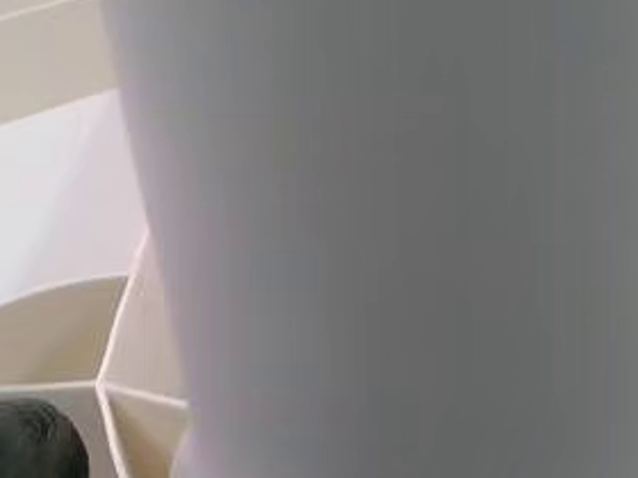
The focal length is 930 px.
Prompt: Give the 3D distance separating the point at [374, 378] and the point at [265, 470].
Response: Around 1.1 centimetres

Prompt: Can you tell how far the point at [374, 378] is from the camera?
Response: Around 5.6 centimetres

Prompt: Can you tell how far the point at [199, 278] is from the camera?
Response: Around 5.7 centimetres

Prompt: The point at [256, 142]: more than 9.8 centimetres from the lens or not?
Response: Nope

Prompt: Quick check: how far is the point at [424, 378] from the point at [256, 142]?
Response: Around 1.7 centimetres

